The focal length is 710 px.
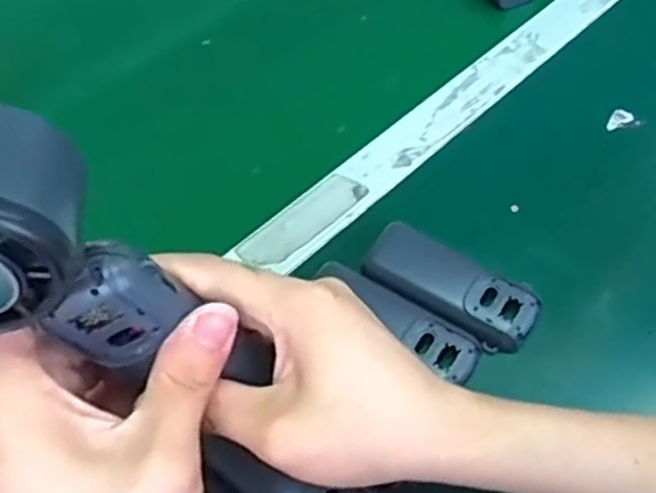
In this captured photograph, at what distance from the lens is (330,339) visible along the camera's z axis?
0.294 metres

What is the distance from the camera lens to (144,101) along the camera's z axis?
0.580m

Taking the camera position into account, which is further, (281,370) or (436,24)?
(436,24)

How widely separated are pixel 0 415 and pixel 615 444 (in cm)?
22.7

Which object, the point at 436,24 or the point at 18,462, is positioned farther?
the point at 436,24

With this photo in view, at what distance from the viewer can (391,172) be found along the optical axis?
491 millimetres

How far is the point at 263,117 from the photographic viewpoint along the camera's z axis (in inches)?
21.65

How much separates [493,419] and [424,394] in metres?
0.032

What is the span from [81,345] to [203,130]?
11.26 inches

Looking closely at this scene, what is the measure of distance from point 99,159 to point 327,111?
0.158m

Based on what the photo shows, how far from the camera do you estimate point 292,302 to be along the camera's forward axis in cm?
30.0

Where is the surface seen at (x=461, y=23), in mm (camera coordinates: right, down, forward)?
(113, -187, 579)

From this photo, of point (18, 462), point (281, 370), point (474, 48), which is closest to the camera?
point (18, 462)

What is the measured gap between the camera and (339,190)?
0.490 m

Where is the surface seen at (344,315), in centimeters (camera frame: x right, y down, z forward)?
(0.9, 2.8, 29.8)

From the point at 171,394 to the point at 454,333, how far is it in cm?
17.1

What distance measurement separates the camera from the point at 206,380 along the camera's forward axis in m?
0.292

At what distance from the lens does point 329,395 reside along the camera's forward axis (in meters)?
0.291

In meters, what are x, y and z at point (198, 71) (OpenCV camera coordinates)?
(-0.091, -0.135, 0.586)

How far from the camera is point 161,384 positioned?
28.7 centimetres

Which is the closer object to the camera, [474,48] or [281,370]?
[281,370]

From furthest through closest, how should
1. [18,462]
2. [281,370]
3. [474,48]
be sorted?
[474,48]
[281,370]
[18,462]

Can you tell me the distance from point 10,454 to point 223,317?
0.254ft
